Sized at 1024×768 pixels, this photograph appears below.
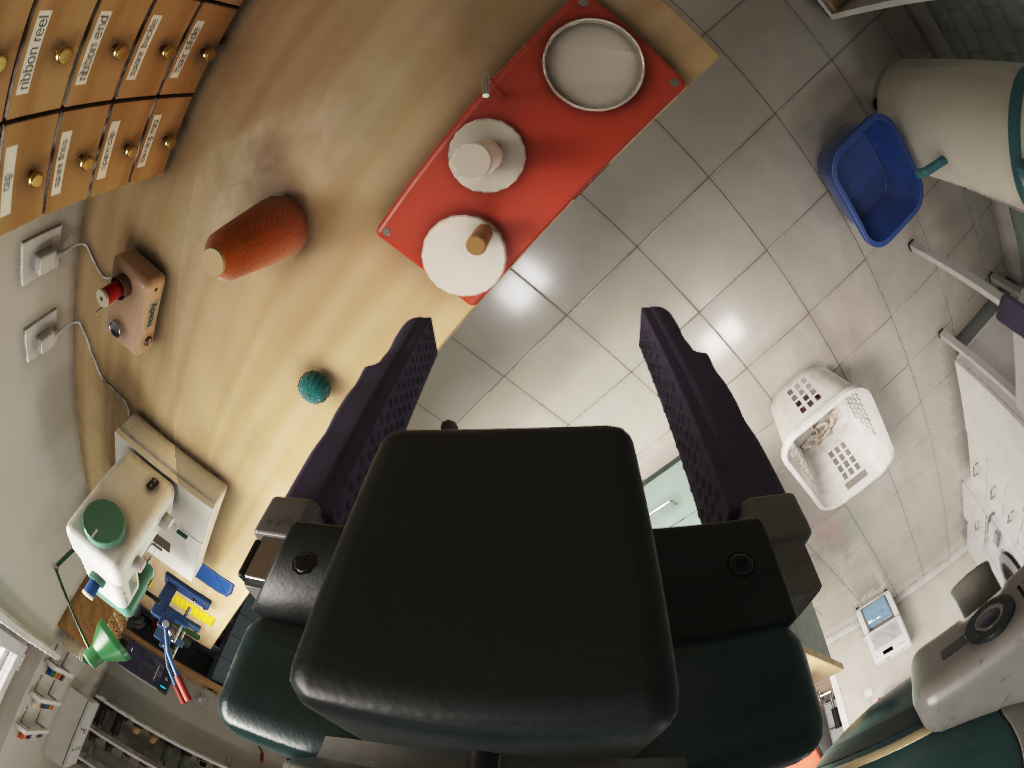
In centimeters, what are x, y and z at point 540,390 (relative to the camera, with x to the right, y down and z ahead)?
(9.7, 2.2, 147.1)

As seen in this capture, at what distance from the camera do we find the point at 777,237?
110.8cm

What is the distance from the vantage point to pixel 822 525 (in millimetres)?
1829

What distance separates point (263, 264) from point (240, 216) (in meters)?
0.057

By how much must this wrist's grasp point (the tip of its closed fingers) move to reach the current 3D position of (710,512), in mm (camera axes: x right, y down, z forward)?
(34, 49, -83)

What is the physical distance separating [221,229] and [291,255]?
0.106 metres

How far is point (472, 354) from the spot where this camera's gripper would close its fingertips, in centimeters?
125.5

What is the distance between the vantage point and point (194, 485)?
0.636m

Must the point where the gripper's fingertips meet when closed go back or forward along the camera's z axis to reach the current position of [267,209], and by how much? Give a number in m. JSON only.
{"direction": "forward", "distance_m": 0.206}

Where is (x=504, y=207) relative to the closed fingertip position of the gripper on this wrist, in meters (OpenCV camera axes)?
(-0.017, -0.147, 0.222)

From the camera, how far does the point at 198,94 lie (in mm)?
338

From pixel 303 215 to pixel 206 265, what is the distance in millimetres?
131

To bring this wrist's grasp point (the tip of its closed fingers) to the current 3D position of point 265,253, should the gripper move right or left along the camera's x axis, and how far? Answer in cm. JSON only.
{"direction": "left", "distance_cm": 25.4}

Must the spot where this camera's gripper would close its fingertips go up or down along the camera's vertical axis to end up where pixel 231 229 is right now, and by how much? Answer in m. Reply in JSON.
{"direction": "up", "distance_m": 0.123}

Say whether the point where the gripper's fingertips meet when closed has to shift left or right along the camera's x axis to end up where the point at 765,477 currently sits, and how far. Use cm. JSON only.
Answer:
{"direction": "right", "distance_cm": 4.4}

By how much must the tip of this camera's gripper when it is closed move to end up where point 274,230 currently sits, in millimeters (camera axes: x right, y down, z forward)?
(-249, -134, 205)

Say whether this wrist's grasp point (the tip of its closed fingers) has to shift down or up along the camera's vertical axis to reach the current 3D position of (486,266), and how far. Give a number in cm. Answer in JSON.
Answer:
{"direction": "up", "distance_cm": 9.3}

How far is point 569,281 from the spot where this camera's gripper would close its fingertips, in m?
1.135

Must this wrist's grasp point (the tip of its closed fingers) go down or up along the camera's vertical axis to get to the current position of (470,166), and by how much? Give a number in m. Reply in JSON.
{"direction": "up", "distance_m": 0.137}

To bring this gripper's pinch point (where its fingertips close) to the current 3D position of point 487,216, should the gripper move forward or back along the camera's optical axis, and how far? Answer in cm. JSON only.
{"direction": "forward", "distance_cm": 22.8}
